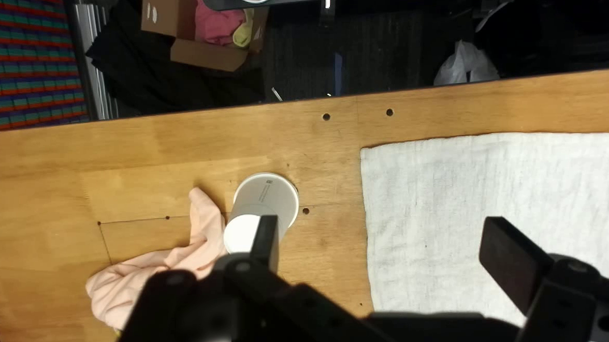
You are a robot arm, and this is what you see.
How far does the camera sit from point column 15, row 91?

1.038 metres

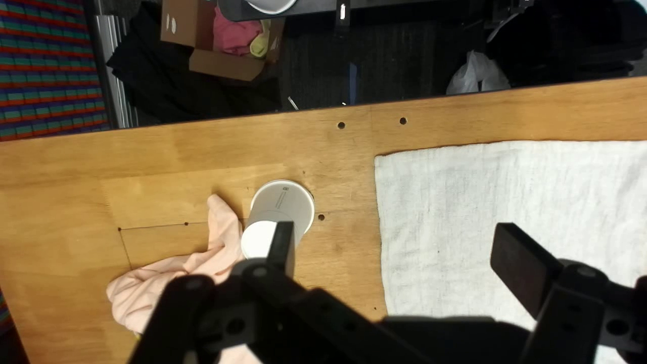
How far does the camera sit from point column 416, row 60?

1.393 metres

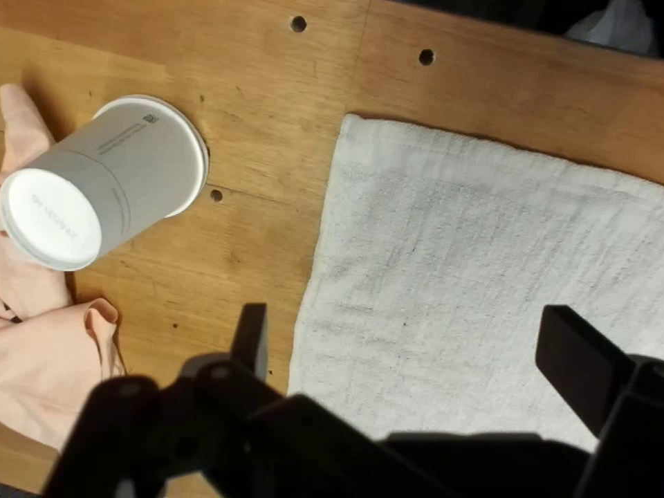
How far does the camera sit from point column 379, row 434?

0.458 metres

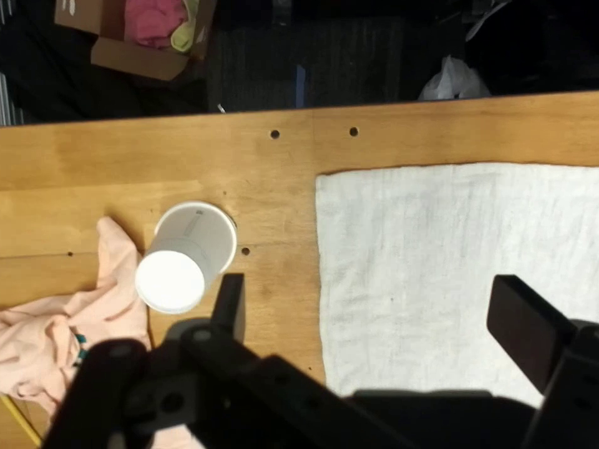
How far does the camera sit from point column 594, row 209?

0.489 metres

